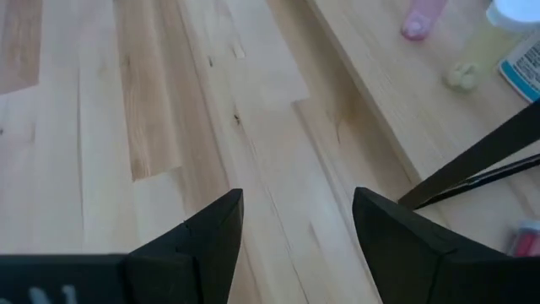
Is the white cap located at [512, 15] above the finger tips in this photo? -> yes
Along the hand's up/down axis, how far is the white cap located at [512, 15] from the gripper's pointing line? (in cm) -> up 7.4 centimetres
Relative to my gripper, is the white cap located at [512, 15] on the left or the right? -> right
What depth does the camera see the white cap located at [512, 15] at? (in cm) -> ~14.4 centimetres
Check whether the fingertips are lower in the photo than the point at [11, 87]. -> yes
